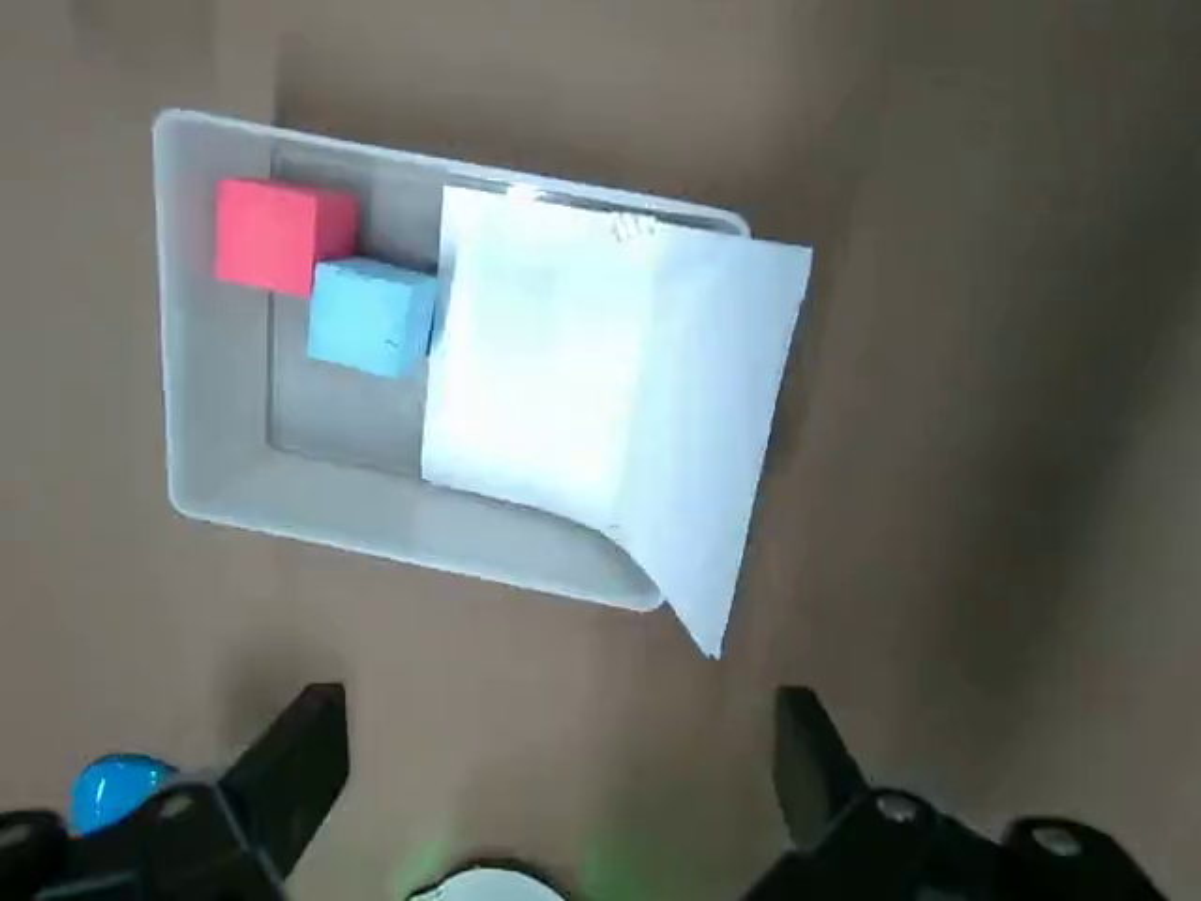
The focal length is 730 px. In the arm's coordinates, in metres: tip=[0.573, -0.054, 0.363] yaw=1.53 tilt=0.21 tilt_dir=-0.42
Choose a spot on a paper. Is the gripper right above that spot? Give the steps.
Paper: pixel (607, 365)
Where the gripper would land: (642, 366)
Error right in the image ≈ -0.024 m
Error up in the image ≈ 0.000 m
Image right, in the arm's axes = (cos(yaw), sin(yaw)) = (cos(1.53), sin(1.53)) = (0.041, 0.999)
Image up, in the arm's axes = (-sin(yaw), cos(yaw)) = (-0.999, 0.041)
Move = error right * image right + error up * image up = -0.024 * (0.041, 0.999) + 0.000 * (-0.999, 0.041) = (-0.001, -0.024) m
Target = tip + move = (0.573, -0.054) + (-0.001, -0.024) = (0.572, -0.078) m
Length of the move = sqrt((-0.001)^2 + (-0.024)^2) = 0.024 m
Lined up (within 0.02 m)? 0.024 >= 0.02, so no
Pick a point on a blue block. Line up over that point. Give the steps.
Blue block: pixel (372, 308)
Where the gripper would land: (642, 366)
Error right in the image ≈ -0.163 m
Error up in the image ≈ 0.045 m
Image right, in the arm's axes = (cos(yaw), sin(yaw)) = (cos(1.53), sin(1.53)) = (0.041, 0.999)
Image up, in the arm's axes = (-sin(yaw), cos(yaw)) = (-0.999, 0.041)
Move = error right * image right + error up * image up = -0.163 * (0.041, 0.999) + 0.045 * (-0.999, 0.041) = (-0.052, -0.161) m
Target = tip + move = (0.573, -0.054) + (-0.052, -0.161) = (0.521, -0.215) m
Length of the move = sqrt((-0.052)^2 + (-0.161)^2) = 0.169 m
Lined up already (within 0.02 m)? 0.169 >= 0.02, so no
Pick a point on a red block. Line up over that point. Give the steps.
Red block: pixel (276, 226)
Where the gripper would land: (642, 366)
Error right in the image ≈ -0.217 m
Error up in the image ≈ 0.094 m
Image right, in the arm's axes = (cos(yaw), sin(yaw)) = (cos(1.53), sin(1.53)) = (0.041, 0.999)
Image up, in the arm's axes = (-sin(yaw), cos(yaw)) = (-0.999, 0.041)
Move = error right * image right + error up * image up = -0.217 * (0.041, 0.999) + 0.094 * (-0.999, 0.041) = (-0.103, -0.213) m
Target = tip + move = (0.573, -0.054) + (-0.103, -0.213) = (0.470, -0.267) m
Length of the move = sqrt((-0.103)^2 + (-0.213)^2) = 0.237 m
Lined up already (within 0.02 m)? 0.237 >= 0.02, so no
